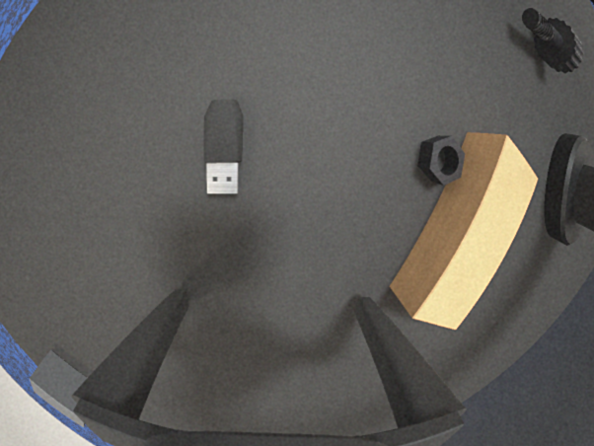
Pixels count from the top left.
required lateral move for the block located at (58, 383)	Left.
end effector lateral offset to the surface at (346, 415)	Right 6.2 cm.
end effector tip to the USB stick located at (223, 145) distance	7.3 cm.
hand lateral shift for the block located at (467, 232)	Right 7.8 cm.
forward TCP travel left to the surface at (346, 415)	0.7 cm.
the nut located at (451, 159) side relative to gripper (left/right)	Right.
